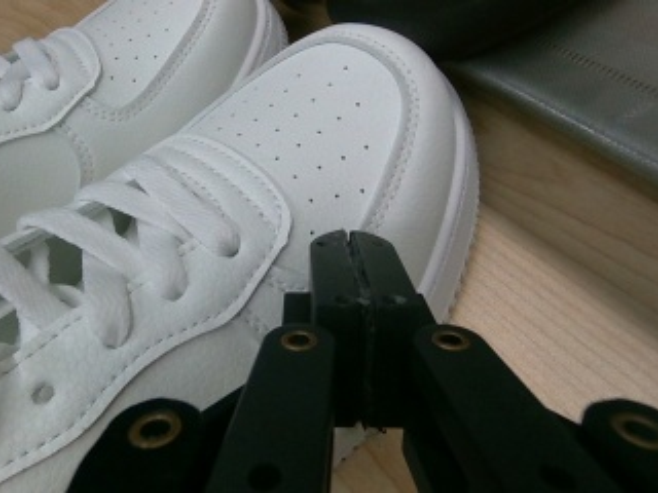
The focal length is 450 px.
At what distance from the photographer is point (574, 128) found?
15.9 cm

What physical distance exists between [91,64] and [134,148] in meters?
0.034

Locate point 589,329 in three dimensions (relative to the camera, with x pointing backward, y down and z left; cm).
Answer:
(-13.7, 2.5, -7.8)

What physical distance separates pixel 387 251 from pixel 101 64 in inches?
5.37

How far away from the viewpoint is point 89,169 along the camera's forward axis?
0.161 metres

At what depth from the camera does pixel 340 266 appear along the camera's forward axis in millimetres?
93

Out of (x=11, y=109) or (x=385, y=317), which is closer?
(x=385, y=317)

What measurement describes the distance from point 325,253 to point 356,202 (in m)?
0.030

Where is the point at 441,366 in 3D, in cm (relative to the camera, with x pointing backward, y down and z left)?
(-6.7, 1.8, -1.7)

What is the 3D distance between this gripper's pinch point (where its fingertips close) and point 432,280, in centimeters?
2.7

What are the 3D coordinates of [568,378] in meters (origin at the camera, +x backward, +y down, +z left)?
(-0.133, 0.039, -0.070)

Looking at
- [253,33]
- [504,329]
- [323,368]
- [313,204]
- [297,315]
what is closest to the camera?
[323,368]

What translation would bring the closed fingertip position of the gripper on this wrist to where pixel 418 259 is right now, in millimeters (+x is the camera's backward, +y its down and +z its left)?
(-10, -5, -20)

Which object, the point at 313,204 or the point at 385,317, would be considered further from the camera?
the point at 313,204

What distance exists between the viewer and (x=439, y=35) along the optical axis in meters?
0.164

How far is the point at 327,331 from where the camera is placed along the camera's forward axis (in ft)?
0.259

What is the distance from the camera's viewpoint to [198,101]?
6.91 inches

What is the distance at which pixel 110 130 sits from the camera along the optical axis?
0.161 meters

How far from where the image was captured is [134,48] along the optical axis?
0.547 feet

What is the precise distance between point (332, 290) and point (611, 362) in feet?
0.322

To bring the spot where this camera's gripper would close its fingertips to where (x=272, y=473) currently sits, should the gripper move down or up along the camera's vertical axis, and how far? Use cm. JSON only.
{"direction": "down", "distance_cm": 1.7}

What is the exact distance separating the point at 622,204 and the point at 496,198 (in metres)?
0.038

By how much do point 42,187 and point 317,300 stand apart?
5.09 inches

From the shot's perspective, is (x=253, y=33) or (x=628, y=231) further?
(x=253, y=33)

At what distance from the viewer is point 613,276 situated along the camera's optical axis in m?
0.141

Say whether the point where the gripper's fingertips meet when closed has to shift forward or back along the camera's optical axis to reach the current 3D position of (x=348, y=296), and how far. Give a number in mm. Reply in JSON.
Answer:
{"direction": "back", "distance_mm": 31}

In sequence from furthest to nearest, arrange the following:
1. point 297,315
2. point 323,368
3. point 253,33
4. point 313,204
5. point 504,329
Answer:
point 253,33 > point 504,329 > point 313,204 > point 297,315 > point 323,368
